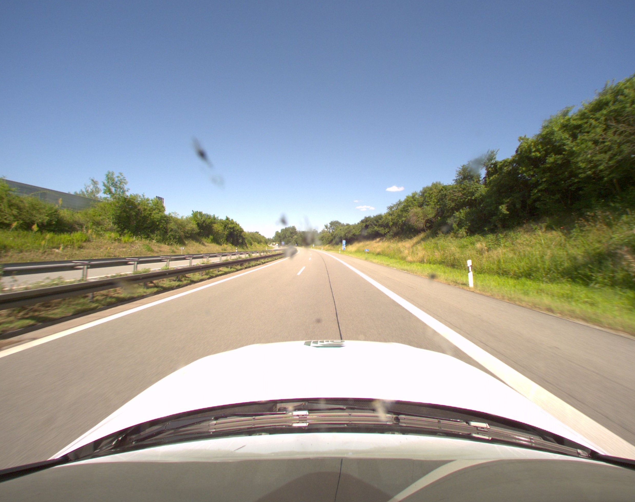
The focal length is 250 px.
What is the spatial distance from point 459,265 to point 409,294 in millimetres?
10532

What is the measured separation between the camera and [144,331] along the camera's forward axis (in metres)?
4.93

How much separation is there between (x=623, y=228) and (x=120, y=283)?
17022mm

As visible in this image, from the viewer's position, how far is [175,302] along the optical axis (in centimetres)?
756

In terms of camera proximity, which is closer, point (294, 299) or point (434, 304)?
point (434, 304)

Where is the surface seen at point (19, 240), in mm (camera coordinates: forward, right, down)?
(20611, -24133, -890)

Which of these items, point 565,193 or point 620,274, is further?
point 565,193

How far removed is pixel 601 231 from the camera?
1021 cm

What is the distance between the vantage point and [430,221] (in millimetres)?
30927

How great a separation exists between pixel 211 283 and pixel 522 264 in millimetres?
14334

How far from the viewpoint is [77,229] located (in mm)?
27191

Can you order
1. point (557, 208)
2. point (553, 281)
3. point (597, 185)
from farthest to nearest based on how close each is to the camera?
point (557, 208), point (597, 185), point (553, 281)

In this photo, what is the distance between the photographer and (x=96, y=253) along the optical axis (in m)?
25.7

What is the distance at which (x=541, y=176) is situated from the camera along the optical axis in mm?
14465

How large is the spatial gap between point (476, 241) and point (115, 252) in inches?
1406

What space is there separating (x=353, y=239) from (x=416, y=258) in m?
51.9

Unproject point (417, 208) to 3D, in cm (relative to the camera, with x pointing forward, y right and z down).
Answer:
(3243, 1314, -545)

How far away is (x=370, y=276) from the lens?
42.2 feet

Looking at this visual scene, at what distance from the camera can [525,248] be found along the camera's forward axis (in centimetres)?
1166

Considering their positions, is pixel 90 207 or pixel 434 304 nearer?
pixel 434 304

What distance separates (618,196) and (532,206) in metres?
4.69

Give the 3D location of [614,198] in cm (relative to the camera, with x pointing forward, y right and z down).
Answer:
(1194, 1453, -254)

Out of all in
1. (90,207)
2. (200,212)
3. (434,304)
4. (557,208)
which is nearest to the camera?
(434,304)
